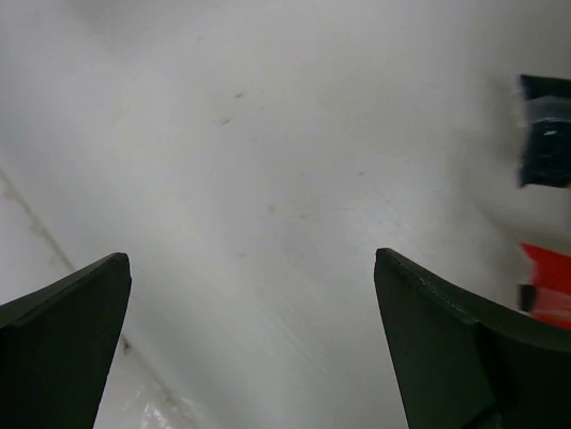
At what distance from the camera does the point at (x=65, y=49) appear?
38.7 cm
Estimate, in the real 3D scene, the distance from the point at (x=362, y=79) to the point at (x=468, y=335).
33.5 cm
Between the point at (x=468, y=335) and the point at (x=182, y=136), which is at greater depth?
The point at (x=182, y=136)
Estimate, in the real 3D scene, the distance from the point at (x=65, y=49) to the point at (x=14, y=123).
8.5 cm
